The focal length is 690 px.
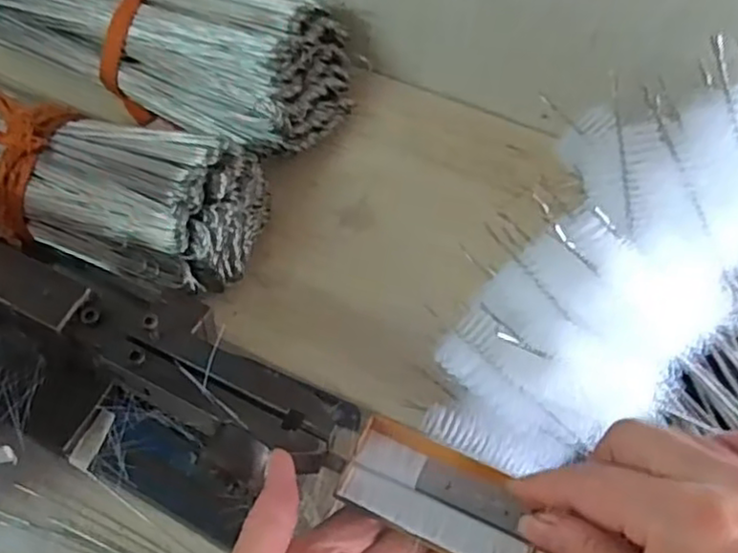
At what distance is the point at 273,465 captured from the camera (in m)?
0.268

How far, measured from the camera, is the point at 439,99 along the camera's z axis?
66.5 centimetres

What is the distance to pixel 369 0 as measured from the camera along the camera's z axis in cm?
61.6

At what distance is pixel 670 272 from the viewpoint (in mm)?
383

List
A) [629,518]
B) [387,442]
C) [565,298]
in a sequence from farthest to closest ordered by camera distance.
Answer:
[565,298] > [387,442] > [629,518]

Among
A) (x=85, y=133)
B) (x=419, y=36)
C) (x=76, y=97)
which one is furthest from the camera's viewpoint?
(x=76, y=97)

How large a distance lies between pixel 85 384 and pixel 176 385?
14.5 cm

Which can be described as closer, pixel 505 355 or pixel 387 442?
pixel 387 442

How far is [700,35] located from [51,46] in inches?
20.22

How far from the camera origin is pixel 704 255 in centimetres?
38.2

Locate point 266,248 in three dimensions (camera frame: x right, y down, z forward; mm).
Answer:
(-88, -21, 565)

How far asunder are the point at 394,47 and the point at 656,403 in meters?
0.403

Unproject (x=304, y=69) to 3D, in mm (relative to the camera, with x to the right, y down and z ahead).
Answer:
(-58, -169, 587)

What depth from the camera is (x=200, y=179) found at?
0.479 meters

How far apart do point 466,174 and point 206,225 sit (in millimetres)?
239

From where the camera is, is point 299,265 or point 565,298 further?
point 299,265

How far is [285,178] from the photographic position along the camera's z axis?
59.9 centimetres

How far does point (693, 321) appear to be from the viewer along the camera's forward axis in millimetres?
386

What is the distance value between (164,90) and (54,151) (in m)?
0.127

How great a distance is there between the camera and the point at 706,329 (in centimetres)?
38.4

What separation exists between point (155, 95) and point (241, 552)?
0.468 meters

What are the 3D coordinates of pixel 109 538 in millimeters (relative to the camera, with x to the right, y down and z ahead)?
(-176, 177, 429)

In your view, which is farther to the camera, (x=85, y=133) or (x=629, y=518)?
(x=85, y=133)
